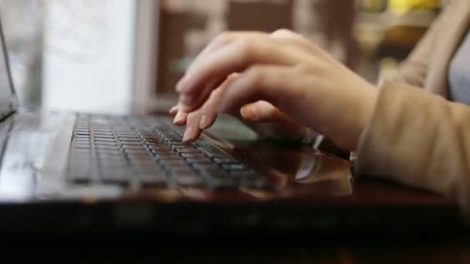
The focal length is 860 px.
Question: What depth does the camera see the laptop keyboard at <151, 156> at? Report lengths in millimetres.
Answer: ~505 millimetres

